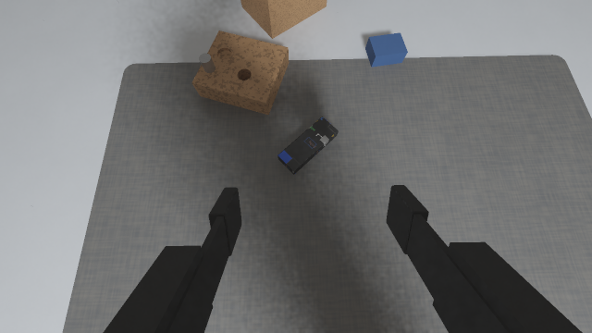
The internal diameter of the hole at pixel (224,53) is 2 centimeters.
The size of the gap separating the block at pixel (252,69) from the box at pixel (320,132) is 5 centimeters.
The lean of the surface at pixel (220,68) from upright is 89 deg.
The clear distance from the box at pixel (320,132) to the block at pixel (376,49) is 11 centimeters.
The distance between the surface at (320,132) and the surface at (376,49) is 14 centimeters.
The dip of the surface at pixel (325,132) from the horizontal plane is 0 deg.
